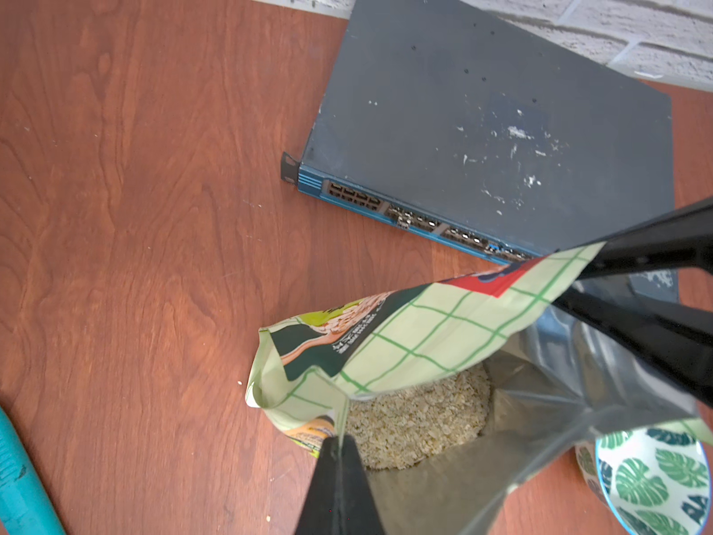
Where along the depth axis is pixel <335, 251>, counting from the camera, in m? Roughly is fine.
Around 0.32 meters.
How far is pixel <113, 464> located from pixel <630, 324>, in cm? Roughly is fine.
My estimate is 36 centimeters.
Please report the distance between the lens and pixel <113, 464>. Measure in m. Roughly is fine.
About 0.24 meters from the camera.
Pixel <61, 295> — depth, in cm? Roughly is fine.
The camera is 26 centimeters from pixel <61, 295>.
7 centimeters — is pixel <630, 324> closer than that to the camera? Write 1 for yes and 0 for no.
0
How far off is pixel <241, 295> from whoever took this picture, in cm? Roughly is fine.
Close to 29 centimeters.
